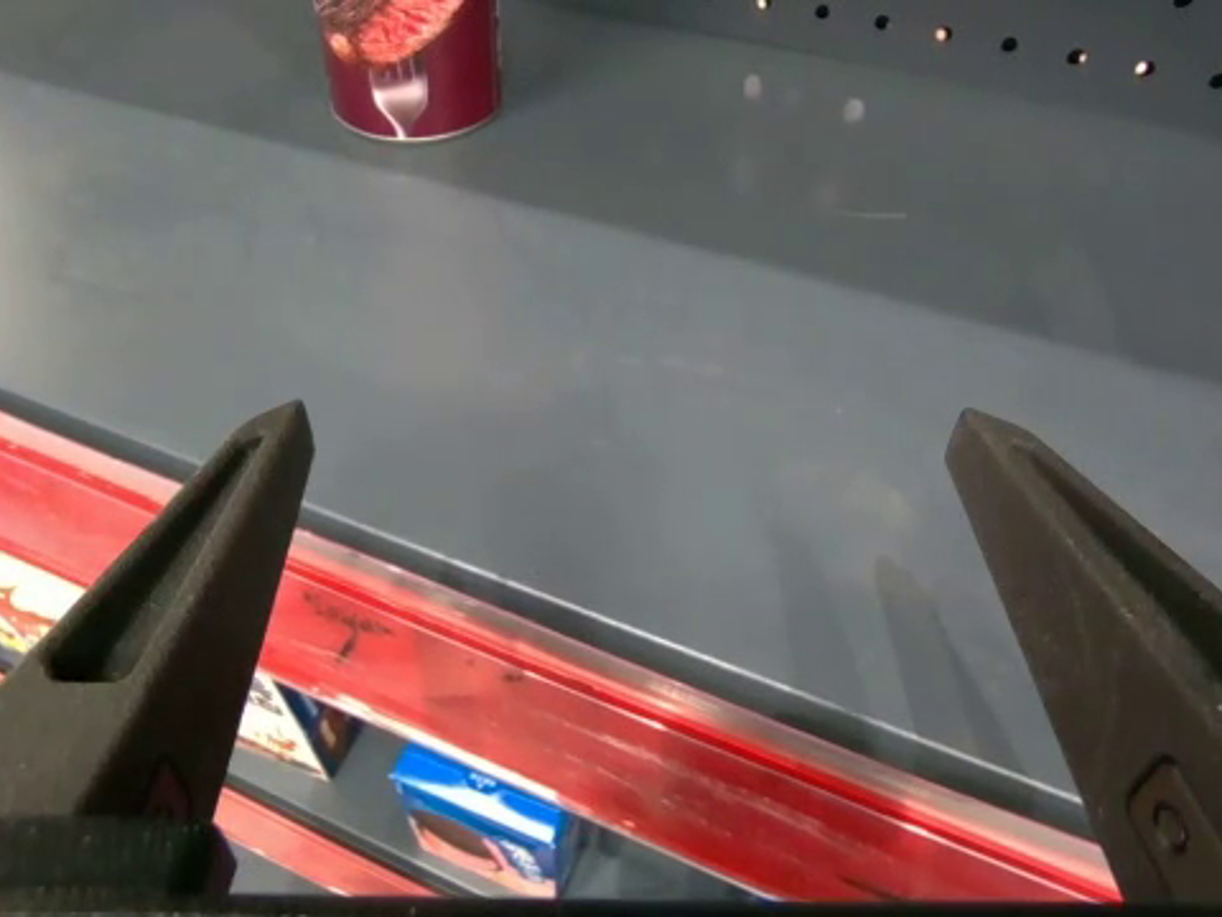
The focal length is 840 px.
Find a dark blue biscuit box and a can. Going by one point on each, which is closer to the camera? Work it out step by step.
Dark blue biscuit box: pixel (492, 829), depth ≈ 43.3 cm
Can: pixel (413, 49), depth ≈ 27.1 cm
Compare the depths: 27.1 < 43.3
Closer: can
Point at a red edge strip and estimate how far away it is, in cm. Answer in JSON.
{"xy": [752, 801], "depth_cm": 16.7}
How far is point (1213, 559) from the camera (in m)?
0.18
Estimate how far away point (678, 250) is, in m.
0.25
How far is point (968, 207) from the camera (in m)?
0.27
